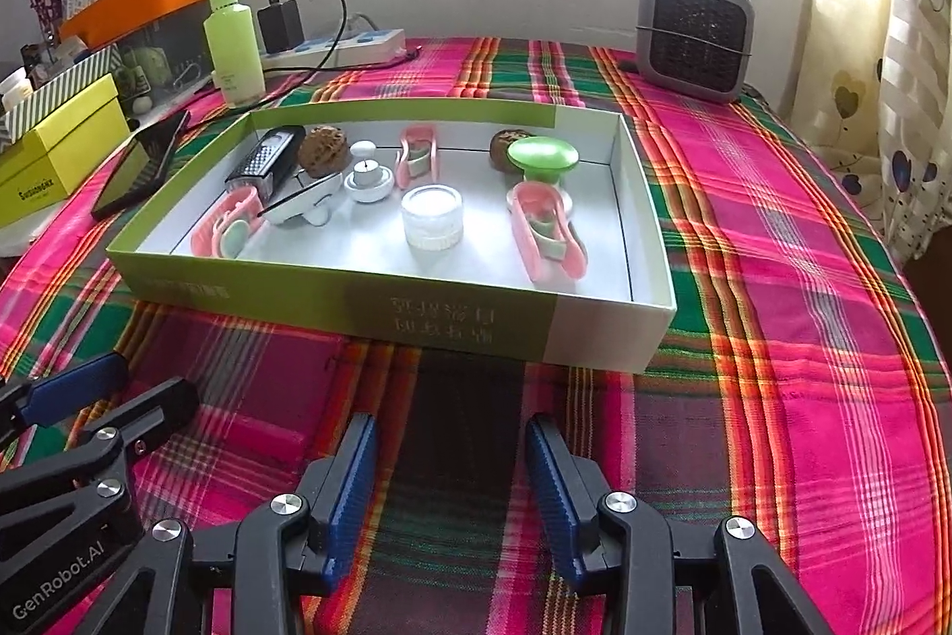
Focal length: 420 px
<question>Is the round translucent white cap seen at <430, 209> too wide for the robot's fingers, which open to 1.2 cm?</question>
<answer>yep</answer>
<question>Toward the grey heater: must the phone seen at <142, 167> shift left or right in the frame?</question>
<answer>right</answer>
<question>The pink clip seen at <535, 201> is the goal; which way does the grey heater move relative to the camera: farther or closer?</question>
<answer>closer</answer>
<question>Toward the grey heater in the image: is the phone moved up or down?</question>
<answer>up</answer>
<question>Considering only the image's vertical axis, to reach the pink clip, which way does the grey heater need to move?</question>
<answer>down</answer>
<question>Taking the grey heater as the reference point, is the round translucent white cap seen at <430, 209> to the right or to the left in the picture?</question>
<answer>left</answer>
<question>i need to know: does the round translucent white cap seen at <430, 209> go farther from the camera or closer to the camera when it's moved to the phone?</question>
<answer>farther</answer>
